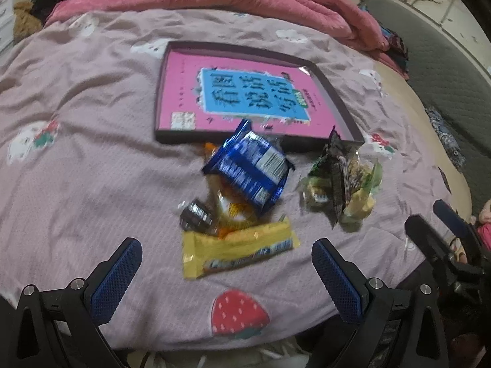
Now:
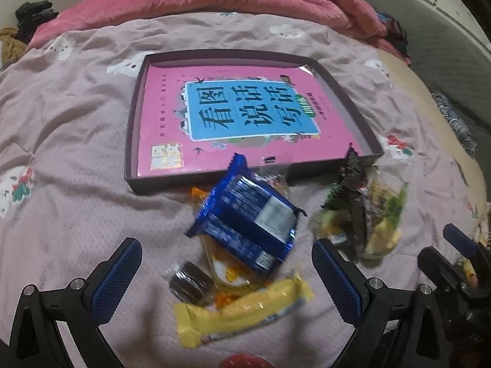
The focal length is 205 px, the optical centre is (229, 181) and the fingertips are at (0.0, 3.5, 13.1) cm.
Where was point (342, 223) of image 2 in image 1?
[324, 187]
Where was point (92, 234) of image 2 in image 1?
[115, 172]
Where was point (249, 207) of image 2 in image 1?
[252, 154]
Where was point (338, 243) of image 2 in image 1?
[321, 203]
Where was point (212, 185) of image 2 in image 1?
[223, 140]
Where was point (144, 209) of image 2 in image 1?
[164, 156]
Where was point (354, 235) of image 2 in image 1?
[334, 196]
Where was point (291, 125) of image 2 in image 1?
[287, 111]
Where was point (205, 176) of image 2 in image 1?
[218, 134]
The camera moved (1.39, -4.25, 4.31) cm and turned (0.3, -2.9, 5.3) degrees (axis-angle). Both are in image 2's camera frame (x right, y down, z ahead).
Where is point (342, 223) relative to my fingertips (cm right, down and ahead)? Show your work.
Same point in image 1: (324, 187)
Lens distortion: too large to triangulate
Estimated depth ≈ 17.0 cm
Right of the camera ≈ 10.8 cm
Down from the camera ≈ 4.0 cm
From the fingertips = (right, down, depth) − fingertips = (10.8, 4.0, 17.0) − (0.0, 3.5, 13.1) = (10.8, 0.5, 3.9) cm
Would closing now pinch that exact spot? no
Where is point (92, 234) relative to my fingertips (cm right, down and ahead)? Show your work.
Same point in image 1: (115, 172)
Lens distortion: too large to triangulate
Estimated depth ≈ 14.2 cm
Right of the camera ≈ -11.7 cm
Down from the camera ≈ 4.6 cm
From the fingertips = (right, down, depth) − fingertips = (-11.7, 4.6, 14.2) − (0.0, 3.5, 13.1) = (-11.7, 1.1, 1.1) cm
Would closing now pinch that exact spot? no
